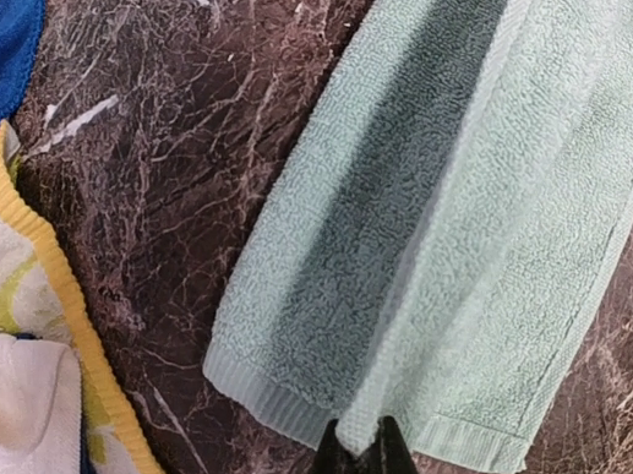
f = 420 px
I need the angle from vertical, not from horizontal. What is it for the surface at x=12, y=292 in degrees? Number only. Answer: 72
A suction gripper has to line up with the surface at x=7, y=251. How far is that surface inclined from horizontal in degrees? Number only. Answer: 49
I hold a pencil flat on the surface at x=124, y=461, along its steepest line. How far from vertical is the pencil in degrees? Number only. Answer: 86
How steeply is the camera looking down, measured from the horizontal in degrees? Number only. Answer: 80
